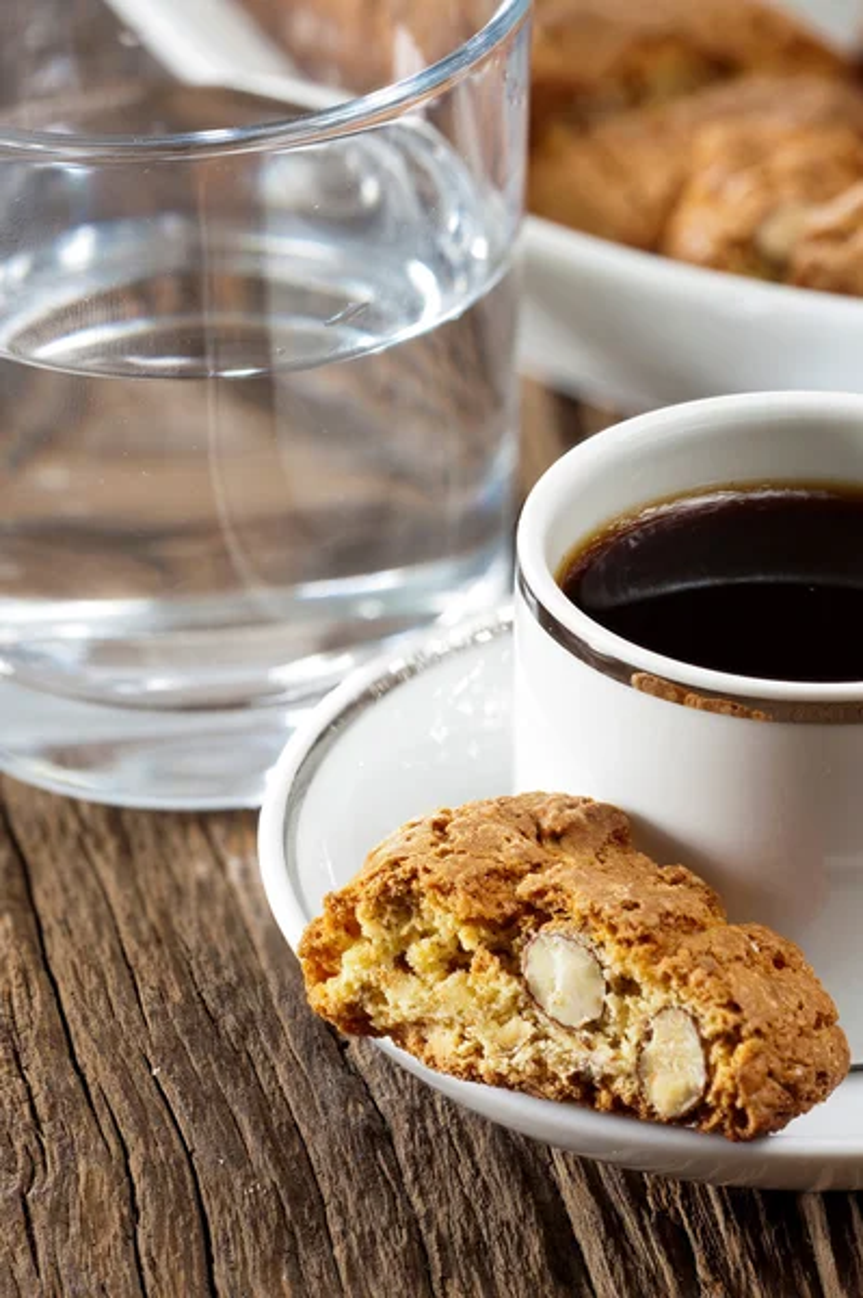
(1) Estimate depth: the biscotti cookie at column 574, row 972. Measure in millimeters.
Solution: Around 366 millimeters.
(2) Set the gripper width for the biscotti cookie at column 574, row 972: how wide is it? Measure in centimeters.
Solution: Around 3.4 centimeters.
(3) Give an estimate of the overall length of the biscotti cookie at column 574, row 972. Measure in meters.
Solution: Around 0.063 meters.
